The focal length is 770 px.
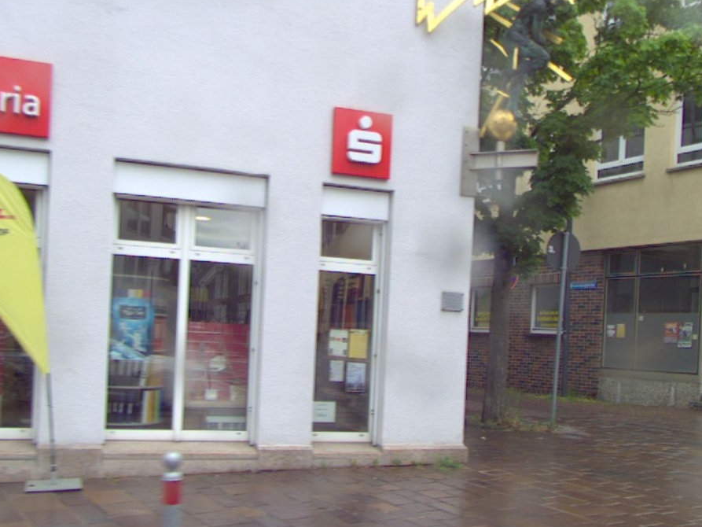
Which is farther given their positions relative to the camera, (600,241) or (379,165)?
(600,241)

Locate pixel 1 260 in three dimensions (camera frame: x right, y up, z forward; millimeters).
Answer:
(-2939, 31, 6277)

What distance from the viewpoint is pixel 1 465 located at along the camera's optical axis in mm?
6569

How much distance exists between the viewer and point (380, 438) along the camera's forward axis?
8.19 meters

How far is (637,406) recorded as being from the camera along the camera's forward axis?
15.1 m

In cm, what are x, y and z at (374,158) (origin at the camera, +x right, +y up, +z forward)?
(22, 104, 824)

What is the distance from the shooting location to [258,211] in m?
7.93

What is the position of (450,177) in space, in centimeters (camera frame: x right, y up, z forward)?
(105, 88, 866)

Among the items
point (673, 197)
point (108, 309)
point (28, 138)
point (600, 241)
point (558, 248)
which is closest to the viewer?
point (28, 138)

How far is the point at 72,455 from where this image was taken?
6.85m

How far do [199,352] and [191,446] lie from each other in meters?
1.16

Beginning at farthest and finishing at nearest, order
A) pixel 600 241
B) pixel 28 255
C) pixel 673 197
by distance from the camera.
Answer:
1. pixel 600 241
2. pixel 673 197
3. pixel 28 255

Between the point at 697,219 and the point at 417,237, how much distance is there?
10.7m

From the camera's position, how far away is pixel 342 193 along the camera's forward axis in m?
8.22

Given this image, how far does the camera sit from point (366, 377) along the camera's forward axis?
8.38 metres

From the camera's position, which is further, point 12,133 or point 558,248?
point 558,248

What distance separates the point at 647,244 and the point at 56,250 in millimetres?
15885

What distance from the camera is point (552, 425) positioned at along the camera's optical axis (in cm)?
1157

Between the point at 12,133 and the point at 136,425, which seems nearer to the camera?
the point at 12,133

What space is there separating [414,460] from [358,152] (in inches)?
124

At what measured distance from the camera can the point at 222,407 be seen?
824 centimetres

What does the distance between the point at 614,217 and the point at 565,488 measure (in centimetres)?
1260

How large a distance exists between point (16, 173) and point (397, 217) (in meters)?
3.85
